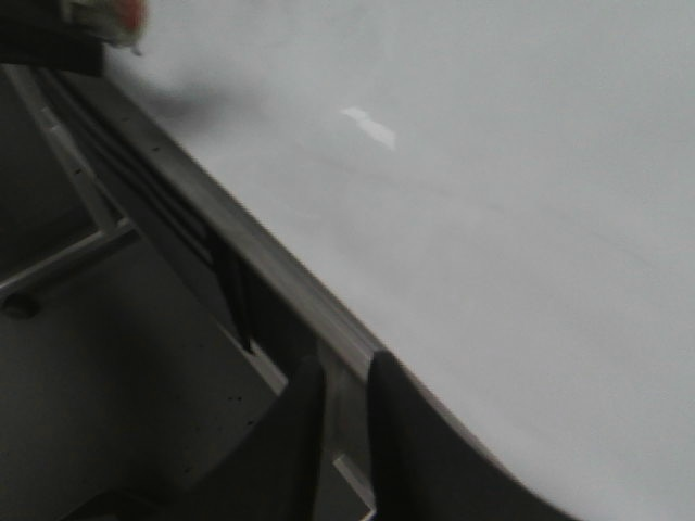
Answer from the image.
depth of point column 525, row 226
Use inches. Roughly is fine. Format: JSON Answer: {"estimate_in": 8}
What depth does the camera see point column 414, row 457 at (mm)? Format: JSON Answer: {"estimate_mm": 75}
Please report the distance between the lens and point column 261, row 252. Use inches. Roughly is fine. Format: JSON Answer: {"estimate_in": 10}
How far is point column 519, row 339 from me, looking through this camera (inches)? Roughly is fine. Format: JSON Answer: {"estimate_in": 8}
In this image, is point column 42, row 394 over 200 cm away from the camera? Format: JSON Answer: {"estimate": false}
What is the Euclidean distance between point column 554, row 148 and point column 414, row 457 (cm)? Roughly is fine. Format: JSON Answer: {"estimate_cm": 15}
